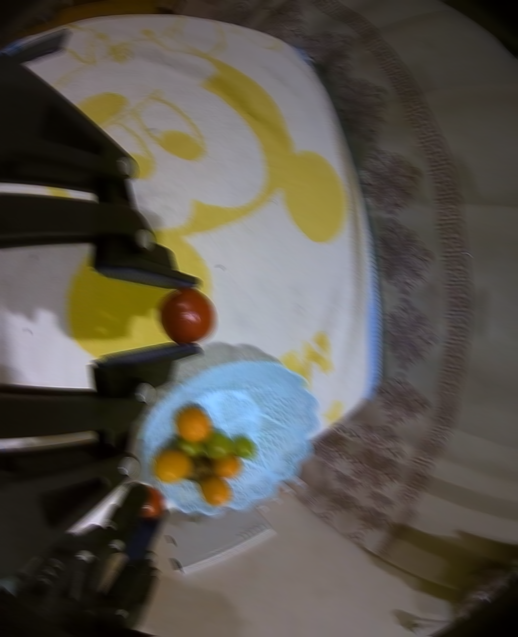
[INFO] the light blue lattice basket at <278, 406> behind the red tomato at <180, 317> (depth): 0.191 meters.
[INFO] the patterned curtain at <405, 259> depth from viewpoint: 0.383 meters.
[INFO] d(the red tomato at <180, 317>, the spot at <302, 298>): 0.239 meters.
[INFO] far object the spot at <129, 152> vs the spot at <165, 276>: The spot at <129, 152>.
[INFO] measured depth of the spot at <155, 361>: 0.084 meters.
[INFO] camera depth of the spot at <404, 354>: 0.439 meters.
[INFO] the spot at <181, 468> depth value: 0.210 meters.
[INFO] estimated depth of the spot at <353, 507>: 0.650 meters.
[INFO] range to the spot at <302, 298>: 0.325 meters.
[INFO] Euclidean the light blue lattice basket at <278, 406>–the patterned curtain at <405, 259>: 0.343 meters.
